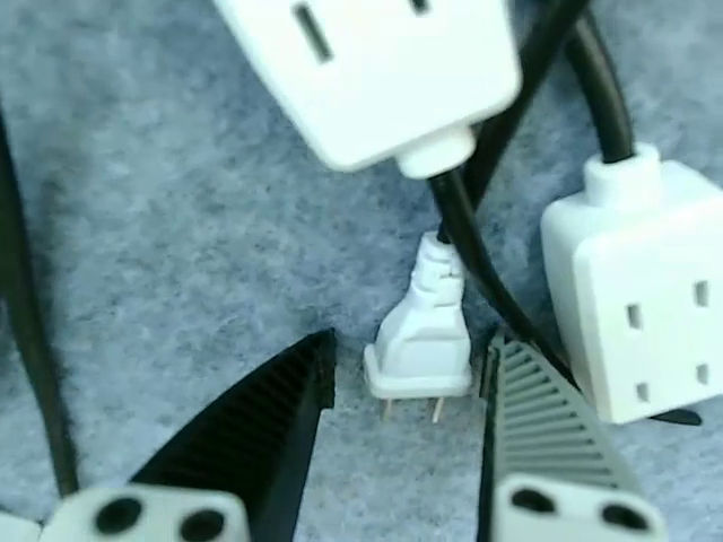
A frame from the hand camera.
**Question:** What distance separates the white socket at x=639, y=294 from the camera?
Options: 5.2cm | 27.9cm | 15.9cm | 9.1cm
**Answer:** 9.1cm

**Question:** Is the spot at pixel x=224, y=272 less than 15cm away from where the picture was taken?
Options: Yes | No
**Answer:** Yes

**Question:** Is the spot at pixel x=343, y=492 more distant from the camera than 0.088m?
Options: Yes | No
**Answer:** Yes

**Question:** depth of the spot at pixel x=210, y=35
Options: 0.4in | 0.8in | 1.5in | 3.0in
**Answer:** 3.0in

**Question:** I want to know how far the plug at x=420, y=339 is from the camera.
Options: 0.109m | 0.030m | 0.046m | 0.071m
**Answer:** 0.109m

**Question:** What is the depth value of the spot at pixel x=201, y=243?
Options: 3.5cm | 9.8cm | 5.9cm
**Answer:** 9.8cm

